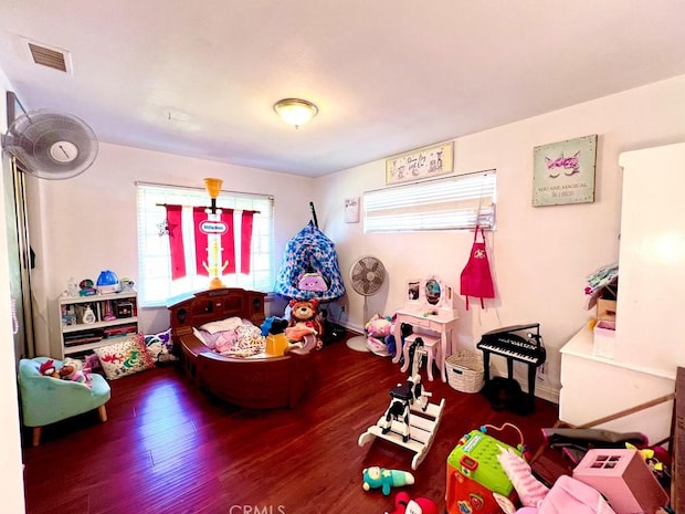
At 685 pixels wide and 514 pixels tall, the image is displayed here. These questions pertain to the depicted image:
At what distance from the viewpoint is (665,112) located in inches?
74.2

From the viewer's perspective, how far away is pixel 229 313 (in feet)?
11.6

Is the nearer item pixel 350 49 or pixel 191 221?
pixel 350 49

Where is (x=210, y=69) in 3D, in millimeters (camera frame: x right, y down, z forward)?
(-785, -1115, 1710)

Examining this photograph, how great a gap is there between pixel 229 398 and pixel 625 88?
3662 millimetres

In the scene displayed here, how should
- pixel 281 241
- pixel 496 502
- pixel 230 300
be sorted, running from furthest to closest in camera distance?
pixel 281 241
pixel 230 300
pixel 496 502

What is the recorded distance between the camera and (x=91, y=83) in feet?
6.11

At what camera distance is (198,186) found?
12.0 ft

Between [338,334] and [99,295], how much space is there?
269cm

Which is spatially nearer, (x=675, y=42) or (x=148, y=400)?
(x=675, y=42)

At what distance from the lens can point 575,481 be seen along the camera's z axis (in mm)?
1122

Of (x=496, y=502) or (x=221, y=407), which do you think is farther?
(x=221, y=407)

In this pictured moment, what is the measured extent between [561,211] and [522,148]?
2.06ft

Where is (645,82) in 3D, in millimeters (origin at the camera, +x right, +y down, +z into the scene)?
(1968, -1134, 1894)

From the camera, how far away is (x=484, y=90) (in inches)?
77.9

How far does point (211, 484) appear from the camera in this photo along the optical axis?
1601mm

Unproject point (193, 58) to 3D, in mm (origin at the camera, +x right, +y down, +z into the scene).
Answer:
(-830, -1110, 1606)

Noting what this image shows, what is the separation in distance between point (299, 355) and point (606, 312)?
216 centimetres

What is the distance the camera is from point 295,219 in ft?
15.2

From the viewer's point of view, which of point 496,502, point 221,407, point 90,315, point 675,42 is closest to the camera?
point 496,502

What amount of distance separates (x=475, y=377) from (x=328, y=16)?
2746 millimetres

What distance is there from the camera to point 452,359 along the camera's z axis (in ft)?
9.10

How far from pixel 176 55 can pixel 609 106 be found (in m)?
2.86
